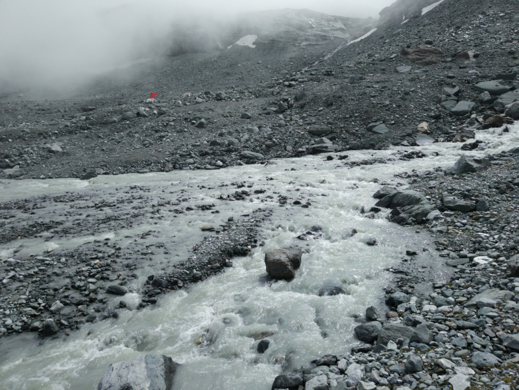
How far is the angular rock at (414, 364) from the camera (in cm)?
470.3
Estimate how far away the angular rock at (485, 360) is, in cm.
458.6
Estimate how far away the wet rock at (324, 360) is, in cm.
541.4
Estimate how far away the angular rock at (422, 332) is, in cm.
534.8
